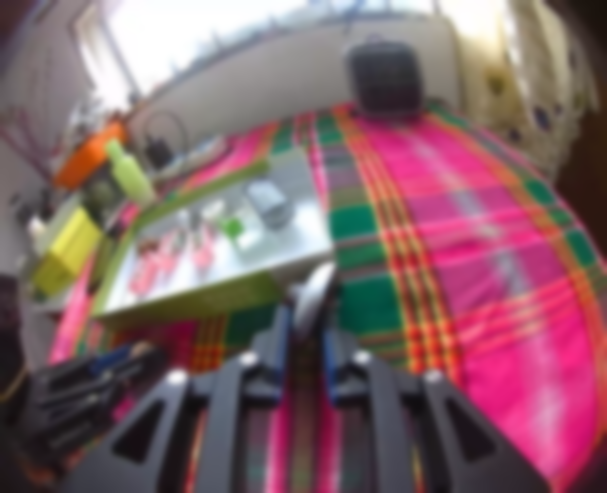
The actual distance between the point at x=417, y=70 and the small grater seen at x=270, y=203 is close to 30 centimeters.
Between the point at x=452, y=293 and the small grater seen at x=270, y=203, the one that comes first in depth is the point at x=452, y=293.
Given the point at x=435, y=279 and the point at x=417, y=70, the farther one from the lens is the point at x=417, y=70.
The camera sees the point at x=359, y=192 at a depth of 20 centimeters.
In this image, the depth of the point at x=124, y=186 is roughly 32 centimeters.
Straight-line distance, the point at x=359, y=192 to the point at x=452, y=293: 12 centimeters.
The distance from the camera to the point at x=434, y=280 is 13 centimeters.
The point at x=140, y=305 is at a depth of 14 centimeters.
